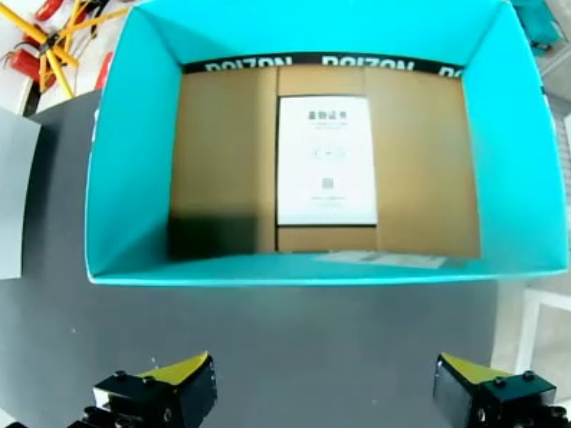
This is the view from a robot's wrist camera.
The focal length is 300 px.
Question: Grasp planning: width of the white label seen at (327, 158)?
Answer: 11 cm

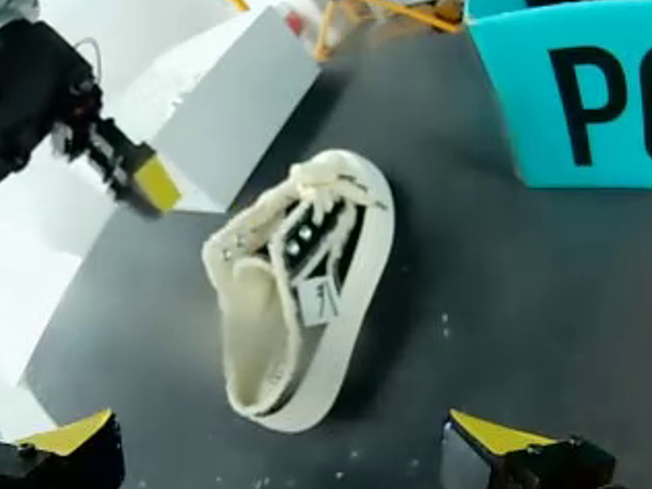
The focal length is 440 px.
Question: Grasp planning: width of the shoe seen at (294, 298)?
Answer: 14 cm

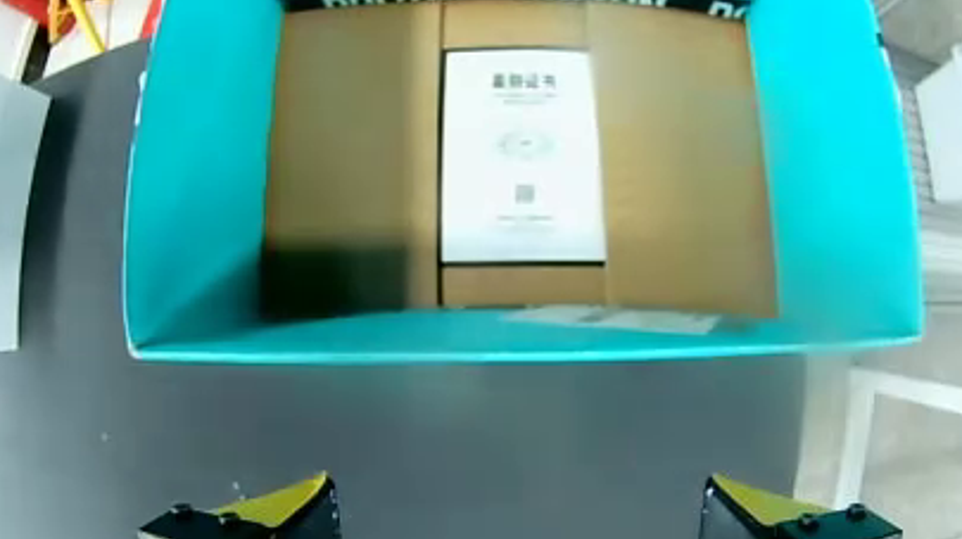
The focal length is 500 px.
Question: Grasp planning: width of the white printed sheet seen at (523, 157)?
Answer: 12 cm

